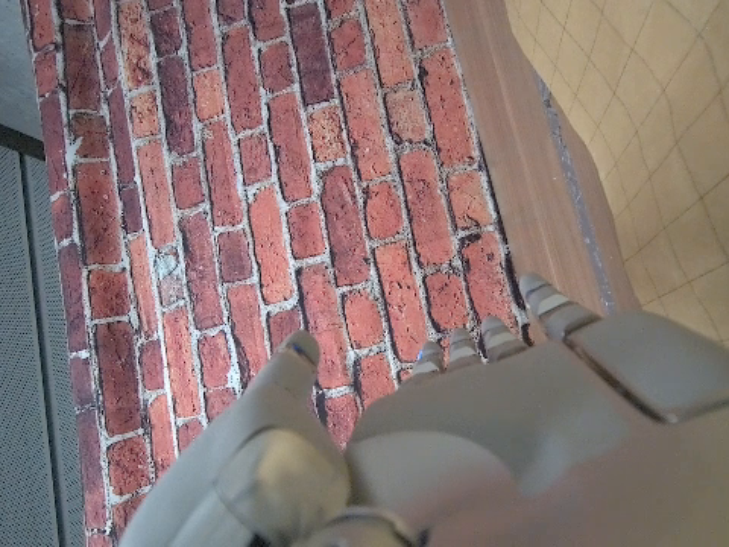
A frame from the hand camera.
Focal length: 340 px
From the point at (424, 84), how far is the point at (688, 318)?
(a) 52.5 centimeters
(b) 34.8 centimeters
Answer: a
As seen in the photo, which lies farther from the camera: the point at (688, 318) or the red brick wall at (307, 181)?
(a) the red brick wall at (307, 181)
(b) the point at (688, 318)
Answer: a
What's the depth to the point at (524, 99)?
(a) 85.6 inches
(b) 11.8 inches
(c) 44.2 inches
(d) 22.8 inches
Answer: b
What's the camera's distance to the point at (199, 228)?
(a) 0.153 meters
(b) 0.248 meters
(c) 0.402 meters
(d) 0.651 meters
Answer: d
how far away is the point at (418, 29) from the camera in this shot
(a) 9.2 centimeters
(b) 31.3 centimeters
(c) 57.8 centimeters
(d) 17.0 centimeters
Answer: c
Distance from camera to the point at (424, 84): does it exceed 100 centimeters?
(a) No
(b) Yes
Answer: a
